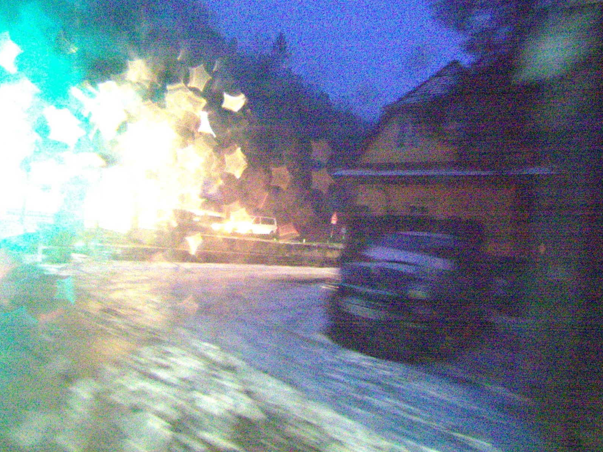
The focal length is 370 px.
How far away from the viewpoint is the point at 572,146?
7.09 ft

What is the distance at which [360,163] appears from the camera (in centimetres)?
1412

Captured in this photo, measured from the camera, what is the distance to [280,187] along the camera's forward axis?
2079 inches

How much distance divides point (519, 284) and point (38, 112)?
37.3 ft

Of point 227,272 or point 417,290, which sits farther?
point 227,272

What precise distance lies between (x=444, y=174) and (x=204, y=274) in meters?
7.93

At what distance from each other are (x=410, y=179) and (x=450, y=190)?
130cm

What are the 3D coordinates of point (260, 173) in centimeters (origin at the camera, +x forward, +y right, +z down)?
(5464, -595, -732)

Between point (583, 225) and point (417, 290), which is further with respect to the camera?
point (583, 225)

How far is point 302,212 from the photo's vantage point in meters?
59.7

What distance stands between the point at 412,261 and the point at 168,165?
42137mm

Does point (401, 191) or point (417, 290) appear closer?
point (417, 290)

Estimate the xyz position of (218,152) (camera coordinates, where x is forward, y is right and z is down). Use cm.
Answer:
(6530, -1450, -1229)

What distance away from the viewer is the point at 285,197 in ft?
175

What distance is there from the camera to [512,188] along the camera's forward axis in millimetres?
11009

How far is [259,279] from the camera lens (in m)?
11.2

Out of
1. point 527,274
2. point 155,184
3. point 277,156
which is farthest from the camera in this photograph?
point 277,156

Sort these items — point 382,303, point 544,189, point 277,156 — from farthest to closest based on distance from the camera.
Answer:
point 277,156
point 544,189
point 382,303

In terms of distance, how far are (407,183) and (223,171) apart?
47.5 m

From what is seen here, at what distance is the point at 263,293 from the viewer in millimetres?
8128

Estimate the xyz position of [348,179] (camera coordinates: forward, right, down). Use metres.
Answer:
(13.65, 1.72, -1.65)

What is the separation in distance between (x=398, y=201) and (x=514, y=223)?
3622 millimetres

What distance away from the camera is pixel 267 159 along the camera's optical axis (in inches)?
2110
